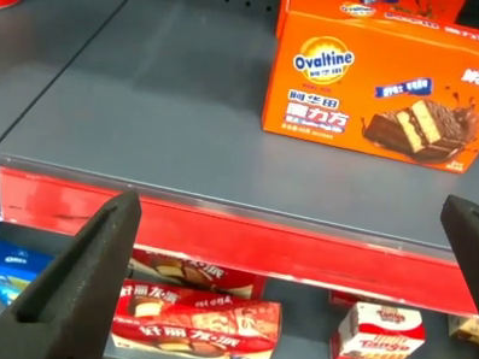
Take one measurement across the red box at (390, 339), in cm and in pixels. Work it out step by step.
Real span ~ 12.4 cm
Endpoints: (336, 332), (422, 344)
Apparent span = sqrt((422 - 336)**2 + (344 - 332)**2) = 87 px
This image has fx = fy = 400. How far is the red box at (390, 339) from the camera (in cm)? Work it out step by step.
Distance from the camera = focal length * real span / apparent span = 400 * 12.4 / 87 = 57.0 cm
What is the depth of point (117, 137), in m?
0.292
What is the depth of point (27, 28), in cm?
36.9
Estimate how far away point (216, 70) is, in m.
0.367
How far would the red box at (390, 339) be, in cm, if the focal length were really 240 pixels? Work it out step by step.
Distance from the camera = focal length * real span / apparent span = 240 * 12.4 / 87 = 34.2 cm
